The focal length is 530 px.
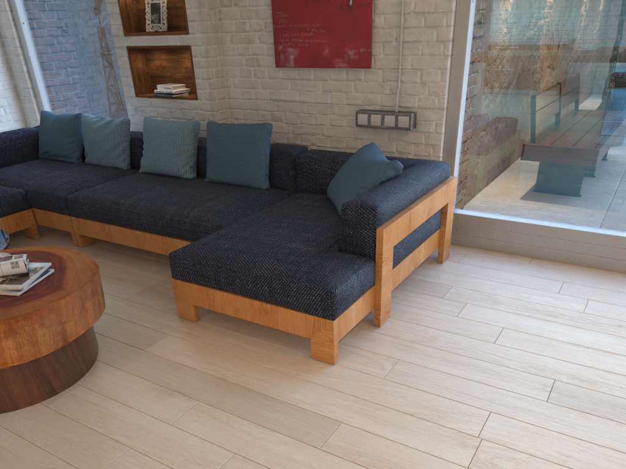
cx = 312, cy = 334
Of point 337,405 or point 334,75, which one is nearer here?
point 337,405

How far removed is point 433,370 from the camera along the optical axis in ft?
8.00

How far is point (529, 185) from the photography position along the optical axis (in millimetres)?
3364

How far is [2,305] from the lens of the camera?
216cm

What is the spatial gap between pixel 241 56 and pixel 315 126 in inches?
29.9

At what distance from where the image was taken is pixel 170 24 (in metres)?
4.11

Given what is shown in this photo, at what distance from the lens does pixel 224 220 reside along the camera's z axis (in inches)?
125

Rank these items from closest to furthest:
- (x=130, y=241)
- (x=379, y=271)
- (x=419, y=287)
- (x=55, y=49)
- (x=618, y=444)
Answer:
(x=618, y=444)
(x=379, y=271)
(x=419, y=287)
(x=130, y=241)
(x=55, y=49)

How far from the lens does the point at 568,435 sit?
6.68 feet

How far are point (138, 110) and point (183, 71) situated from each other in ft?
1.71

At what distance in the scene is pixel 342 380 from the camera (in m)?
2.40

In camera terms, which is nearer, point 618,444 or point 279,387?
point 618,444

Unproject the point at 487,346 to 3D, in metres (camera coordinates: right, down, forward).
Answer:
(0.85, 0.06, 2.59)

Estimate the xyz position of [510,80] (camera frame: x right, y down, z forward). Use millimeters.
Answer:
(1168, -1500, 3158)

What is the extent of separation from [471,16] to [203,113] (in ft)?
6.70

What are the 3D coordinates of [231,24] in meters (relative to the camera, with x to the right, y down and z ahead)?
(-0.59, -2.23, 3.84)

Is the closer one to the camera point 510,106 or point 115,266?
point 510,106

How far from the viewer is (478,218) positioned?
140 inches

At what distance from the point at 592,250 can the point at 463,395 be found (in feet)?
5.49

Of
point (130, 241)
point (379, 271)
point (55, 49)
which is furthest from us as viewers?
point (55, 49)

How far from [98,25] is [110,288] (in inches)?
110

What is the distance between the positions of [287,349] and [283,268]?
0.41 metres

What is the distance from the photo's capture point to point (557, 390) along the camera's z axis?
2.28m
